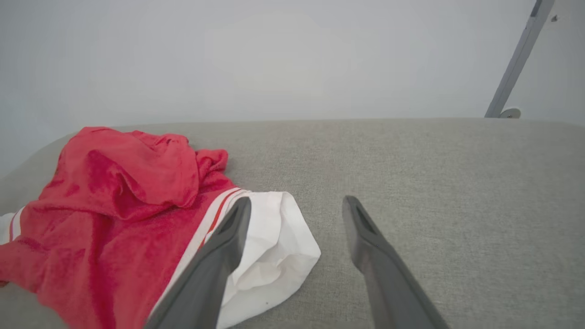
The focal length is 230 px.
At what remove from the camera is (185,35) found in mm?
448

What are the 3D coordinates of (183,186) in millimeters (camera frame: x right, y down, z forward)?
(-109, 23, 229)

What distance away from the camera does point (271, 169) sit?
0.291 m

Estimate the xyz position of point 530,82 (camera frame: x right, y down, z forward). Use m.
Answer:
(0.509, -0.172, 0.457)

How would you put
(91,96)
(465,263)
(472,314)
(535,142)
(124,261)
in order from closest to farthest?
(472,314) < (465,263) < (124,261) < (535,142) < (91,96)

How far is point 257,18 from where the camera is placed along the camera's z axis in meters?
0.408

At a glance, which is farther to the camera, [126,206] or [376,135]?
[376,135]

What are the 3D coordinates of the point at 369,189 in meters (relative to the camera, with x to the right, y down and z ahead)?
(0.084, 0.029, 0.246)

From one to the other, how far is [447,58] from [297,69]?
28.0cm

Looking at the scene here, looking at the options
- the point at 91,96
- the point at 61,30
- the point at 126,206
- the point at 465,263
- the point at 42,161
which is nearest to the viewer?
the point at 465,263

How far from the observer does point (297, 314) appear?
6.87 inches

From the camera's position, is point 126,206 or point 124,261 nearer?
point 124,261

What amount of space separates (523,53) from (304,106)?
44.4 centimetres

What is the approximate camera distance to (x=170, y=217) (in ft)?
0.760

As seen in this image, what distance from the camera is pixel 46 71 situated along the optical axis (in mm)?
564

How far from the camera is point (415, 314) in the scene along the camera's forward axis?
0.189ft

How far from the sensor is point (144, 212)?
8.86 inches

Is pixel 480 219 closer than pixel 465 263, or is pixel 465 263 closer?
pixel 465 263

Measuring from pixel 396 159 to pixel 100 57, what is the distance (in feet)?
2.186

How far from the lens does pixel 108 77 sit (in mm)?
550

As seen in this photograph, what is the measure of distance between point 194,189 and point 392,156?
0.769 ft

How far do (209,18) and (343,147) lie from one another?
35.5 centimetres
